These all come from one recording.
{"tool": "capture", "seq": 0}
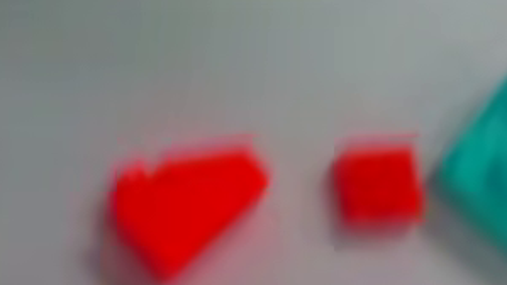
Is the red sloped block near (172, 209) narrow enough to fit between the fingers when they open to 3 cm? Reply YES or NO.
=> YES.
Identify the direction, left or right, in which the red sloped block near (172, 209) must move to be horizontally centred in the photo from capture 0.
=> Right.
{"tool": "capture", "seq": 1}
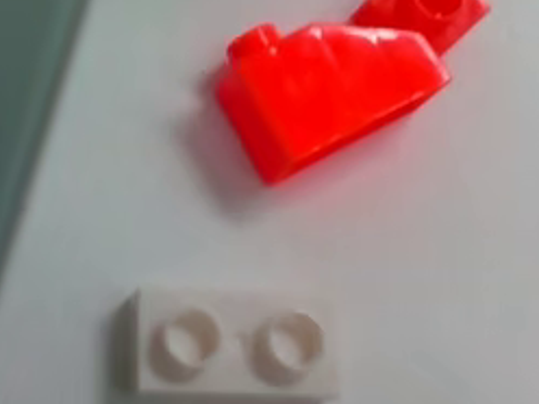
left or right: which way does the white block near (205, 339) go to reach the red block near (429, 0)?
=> Right.
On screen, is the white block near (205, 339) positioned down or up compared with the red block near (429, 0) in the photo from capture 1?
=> Down.
